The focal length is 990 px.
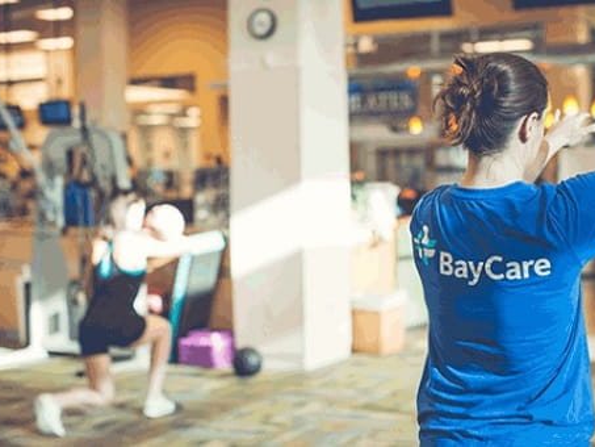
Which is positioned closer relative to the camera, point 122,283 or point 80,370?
point 122,283

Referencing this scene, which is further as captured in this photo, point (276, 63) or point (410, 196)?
point (410, 196)

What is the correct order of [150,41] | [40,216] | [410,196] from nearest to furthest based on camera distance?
[40,216] → [410,196] → [150,41]

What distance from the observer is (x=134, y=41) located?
558 inches

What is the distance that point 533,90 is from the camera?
1.57 metres

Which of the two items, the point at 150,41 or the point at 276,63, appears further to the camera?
the point at 150,41

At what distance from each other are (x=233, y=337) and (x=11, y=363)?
163 centimetres

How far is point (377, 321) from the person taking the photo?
7176 millimetres

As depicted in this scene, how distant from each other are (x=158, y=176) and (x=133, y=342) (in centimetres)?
656

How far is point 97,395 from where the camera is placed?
17.1 feet

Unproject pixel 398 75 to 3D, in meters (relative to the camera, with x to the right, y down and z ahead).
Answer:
(1.25, -1.83, 12.21)

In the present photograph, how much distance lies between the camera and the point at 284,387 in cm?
617

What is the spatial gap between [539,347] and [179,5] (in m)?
12.6

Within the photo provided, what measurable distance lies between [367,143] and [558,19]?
12.5 ft

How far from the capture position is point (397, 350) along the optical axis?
7.33m

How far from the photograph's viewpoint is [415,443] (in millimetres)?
4823

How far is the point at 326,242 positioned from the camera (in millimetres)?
6825

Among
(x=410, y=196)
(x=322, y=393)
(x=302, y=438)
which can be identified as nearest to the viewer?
(x=302, y=438)

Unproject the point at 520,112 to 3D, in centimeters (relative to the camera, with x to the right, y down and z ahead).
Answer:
(36, -18, 157)

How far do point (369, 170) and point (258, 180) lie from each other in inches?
320

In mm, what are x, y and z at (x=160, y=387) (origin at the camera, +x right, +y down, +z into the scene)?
(-762, 912, 5541)

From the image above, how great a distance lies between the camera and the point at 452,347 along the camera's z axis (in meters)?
1.63

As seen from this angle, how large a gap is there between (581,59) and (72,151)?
15.6 ft
